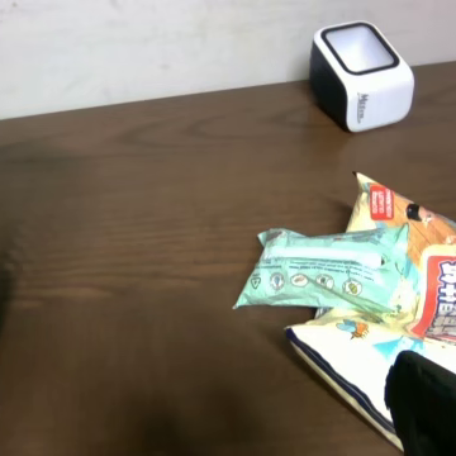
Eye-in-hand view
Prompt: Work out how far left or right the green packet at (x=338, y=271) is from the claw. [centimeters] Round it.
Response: right 10 centimeters

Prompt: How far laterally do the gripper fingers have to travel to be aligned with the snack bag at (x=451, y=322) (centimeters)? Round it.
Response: right 17 centimeters

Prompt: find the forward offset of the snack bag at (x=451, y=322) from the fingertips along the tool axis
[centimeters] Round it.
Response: 14 centimeters

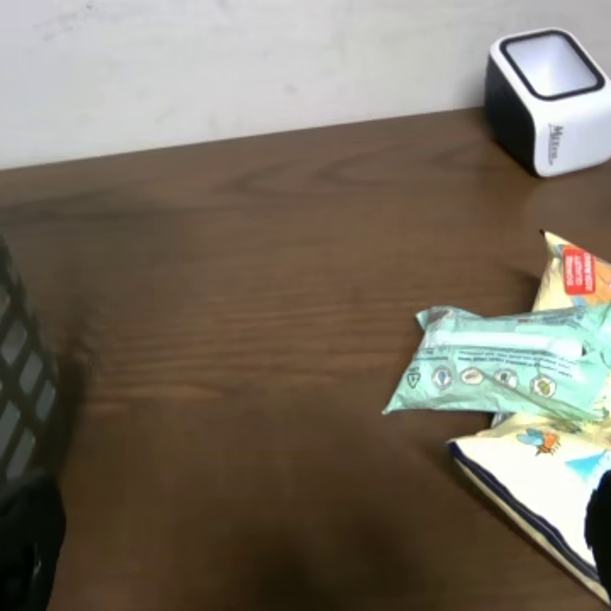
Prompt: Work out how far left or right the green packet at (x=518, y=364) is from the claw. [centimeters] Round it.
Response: right 10 centimeters

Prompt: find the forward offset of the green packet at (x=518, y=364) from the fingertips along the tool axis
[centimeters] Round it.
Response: 17 centimeters

